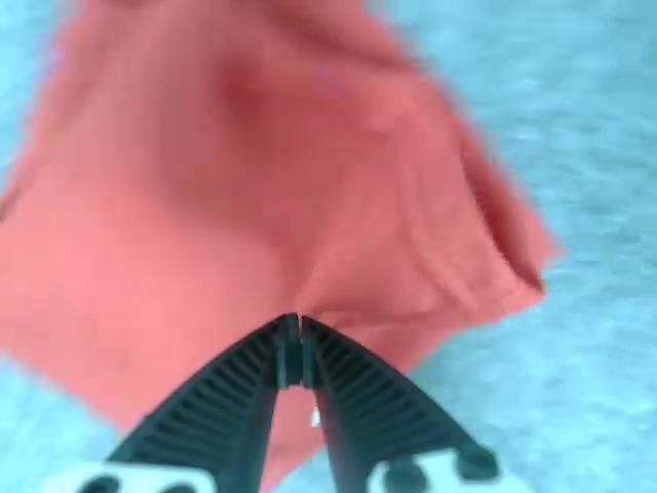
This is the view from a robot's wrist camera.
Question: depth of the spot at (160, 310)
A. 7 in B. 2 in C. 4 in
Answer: A

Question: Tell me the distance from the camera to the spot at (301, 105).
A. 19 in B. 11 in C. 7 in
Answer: C

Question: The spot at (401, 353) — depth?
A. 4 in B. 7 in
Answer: B

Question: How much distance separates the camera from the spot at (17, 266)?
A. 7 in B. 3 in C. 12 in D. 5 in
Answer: A

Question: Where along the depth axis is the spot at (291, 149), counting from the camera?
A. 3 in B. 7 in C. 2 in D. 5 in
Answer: B

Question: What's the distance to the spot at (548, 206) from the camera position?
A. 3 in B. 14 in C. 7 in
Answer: C

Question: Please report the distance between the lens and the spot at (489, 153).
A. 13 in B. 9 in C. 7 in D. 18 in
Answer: C

